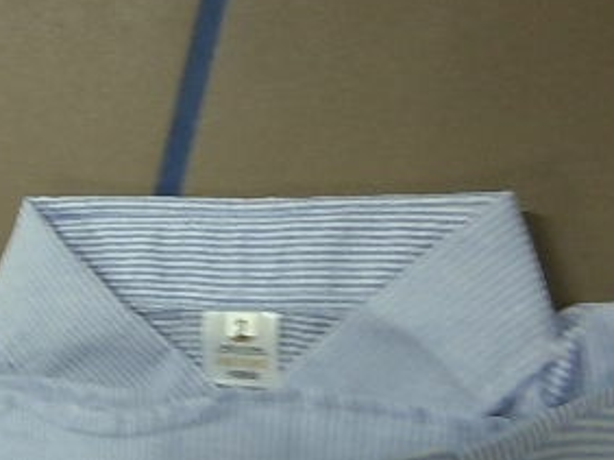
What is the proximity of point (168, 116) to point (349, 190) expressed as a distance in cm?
6.7

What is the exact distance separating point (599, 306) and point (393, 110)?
0.278ft

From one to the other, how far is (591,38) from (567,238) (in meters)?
0.058

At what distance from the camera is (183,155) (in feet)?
1.092

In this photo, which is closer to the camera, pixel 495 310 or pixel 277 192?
pixel 495 310

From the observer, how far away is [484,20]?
1.025ft

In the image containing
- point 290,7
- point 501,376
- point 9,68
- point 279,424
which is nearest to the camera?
point 501,376

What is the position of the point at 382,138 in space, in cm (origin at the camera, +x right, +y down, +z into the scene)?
(2.3, -2.8, 31.7)

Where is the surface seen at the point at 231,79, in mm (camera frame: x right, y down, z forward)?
(-25, -49, 331)

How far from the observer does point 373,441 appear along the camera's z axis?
0.297 meters

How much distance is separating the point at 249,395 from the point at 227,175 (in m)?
0.072

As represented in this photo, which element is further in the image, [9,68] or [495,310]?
[9,68]

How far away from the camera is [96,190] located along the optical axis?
34.1 centimetres

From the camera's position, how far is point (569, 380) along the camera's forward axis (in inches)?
11.01

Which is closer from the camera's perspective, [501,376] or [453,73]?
[501,376]

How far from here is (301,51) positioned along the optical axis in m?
0.326

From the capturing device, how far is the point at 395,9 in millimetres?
320

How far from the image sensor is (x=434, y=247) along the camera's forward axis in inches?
11.96

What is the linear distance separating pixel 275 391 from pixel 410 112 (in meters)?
0.095

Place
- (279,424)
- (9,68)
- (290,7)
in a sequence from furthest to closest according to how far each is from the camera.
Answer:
(9,68)
(290,7)
(279,424)

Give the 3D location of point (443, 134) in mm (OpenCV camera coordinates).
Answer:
(41, -29, 312)

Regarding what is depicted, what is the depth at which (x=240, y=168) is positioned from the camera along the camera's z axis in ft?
1.077

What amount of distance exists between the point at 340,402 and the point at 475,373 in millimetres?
41
